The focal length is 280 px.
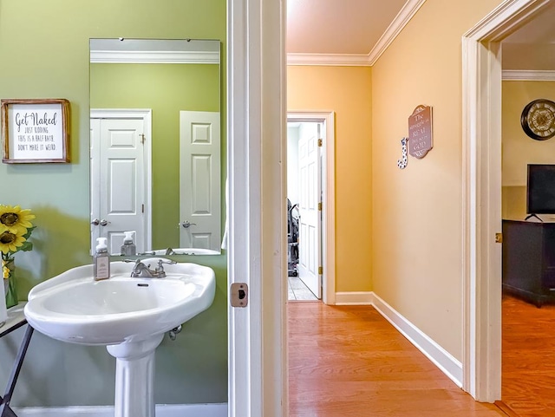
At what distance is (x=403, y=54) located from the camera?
2303 mm

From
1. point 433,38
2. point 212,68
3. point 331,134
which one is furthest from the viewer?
point 331,134

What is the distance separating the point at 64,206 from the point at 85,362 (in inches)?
29.0

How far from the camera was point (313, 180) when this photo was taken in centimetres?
330

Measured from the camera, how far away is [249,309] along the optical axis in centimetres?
63

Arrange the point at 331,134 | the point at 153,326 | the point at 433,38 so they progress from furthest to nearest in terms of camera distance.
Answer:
the point at 331,134
the point at 433,38
the point at 153,326

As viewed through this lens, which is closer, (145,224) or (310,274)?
(145,224)

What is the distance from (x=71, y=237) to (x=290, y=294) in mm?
2510

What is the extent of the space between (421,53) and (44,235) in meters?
2.56

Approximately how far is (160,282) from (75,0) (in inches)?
52.4

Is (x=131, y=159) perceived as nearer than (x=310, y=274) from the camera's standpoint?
Yes

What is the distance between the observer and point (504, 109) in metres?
3.26

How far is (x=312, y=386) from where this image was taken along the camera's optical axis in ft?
5.57

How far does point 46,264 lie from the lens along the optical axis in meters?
1.32

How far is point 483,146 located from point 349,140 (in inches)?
59.1

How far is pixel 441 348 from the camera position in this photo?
1.85m

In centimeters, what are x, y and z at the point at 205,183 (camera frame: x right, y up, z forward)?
(-34, 12, 134)

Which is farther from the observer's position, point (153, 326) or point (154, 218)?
point (154, 218)

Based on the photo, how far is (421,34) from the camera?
6.72ft

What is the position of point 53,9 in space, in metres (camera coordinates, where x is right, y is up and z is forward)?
(-1.02, 0.90, 1.29)

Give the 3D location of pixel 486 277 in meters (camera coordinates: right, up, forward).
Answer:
(1.11, -0.37, 1.52)

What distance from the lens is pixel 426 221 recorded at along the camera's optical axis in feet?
6.67

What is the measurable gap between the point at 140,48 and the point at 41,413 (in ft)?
5.75
